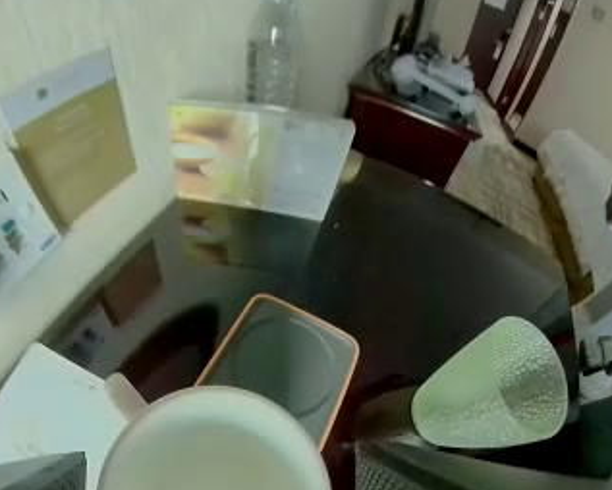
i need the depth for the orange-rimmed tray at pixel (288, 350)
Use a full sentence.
The range from the camera to the orange-rimmed tray at pixel (288, 350) is 210 millimeters.

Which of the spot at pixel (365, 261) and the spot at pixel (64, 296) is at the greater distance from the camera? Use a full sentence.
Of the pair the spot at pixel (365, 261) and the spot at pixel (64, 296), the one farther out is the spot at pixel (365, 261).

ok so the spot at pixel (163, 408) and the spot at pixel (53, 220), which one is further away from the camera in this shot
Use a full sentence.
Of the two, the spot at pixel (163, 408) and the spot at pixel (53, 220), the farther is the spot at pixel (53, 220).

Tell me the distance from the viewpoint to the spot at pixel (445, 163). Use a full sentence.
From the viewpoint of this photo, the spot at pixel (445, 163) is 1115 millimeters away.

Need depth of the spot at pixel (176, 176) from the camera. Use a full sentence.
The distance between the camera and the spot at pixel (176, 176) comes out to 304 millimeters.

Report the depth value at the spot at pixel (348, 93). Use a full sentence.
The z-distance from the camera to the spot at pixel (348, 93) is 1067 millimeters.

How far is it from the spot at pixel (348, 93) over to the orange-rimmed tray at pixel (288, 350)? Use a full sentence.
The actual distance between the spot at pixel (348, 93) and the orange-rimmed tray at pixel (288, 350) is close to 1076 millimeters.

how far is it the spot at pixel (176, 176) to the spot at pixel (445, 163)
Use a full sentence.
Measured point to point, the spot at pixel (176, 176) and the spot at pixel (445, 163) are 1070 millimeters apart.

